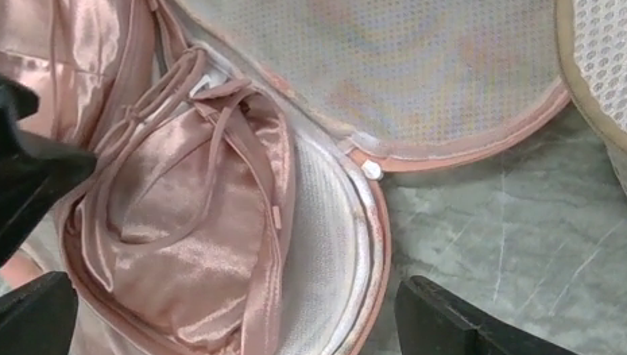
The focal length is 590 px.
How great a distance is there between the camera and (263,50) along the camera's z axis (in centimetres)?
31.6

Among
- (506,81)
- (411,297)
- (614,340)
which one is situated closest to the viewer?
(411,297)

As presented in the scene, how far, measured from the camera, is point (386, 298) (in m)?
0.28

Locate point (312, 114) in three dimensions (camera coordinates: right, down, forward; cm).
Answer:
(-0.2, -3.2, 30.3)

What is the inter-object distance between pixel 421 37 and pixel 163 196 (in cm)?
14.5

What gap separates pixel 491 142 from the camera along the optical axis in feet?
0.90

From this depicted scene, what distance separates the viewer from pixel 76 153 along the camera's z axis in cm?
25.6

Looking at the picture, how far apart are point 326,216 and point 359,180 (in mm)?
23

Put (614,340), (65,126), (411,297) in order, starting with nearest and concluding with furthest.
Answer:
(411,297), (614,340), (65,126)

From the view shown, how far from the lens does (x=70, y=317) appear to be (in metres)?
0.14

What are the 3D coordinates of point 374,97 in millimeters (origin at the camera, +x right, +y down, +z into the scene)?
(29, -39, 296)

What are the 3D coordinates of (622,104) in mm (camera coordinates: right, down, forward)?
(112, -26, 226)

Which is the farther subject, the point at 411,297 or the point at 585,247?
the point at 585,247

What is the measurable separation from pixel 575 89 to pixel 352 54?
10.9cm

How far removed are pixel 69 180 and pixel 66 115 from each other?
0.06m

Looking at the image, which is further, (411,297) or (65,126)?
(65,126)

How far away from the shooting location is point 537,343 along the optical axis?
9.7cm

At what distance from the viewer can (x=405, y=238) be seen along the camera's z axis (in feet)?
0.93

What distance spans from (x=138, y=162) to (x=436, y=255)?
14.9cm

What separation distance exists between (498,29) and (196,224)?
0.17 m

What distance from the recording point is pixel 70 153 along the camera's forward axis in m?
0.25

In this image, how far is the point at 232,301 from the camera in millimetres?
265

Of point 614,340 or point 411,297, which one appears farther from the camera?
point 614,340
